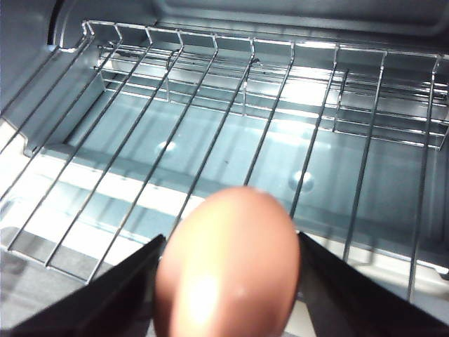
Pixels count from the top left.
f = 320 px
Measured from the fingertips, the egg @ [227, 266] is 0.032m away.
